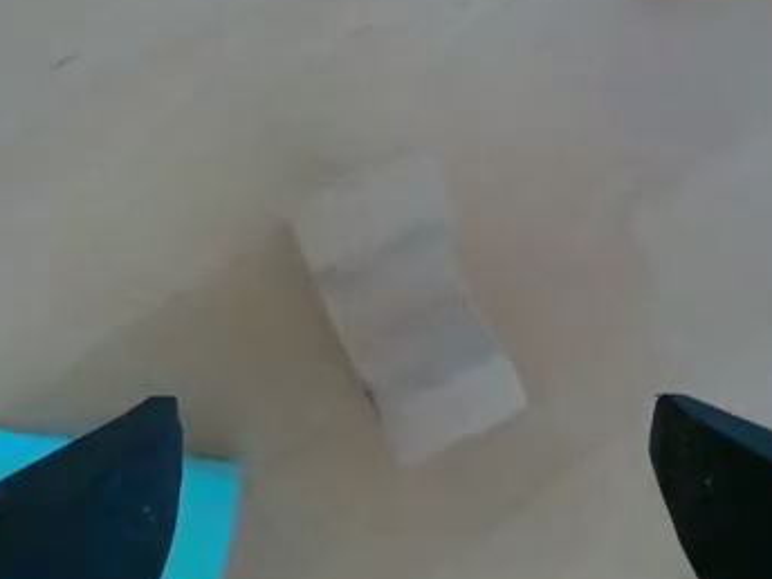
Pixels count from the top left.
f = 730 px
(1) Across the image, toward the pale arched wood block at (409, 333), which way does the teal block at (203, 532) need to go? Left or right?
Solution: right
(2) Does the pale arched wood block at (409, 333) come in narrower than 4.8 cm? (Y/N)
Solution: Y
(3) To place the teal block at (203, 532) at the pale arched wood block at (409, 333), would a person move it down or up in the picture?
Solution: up
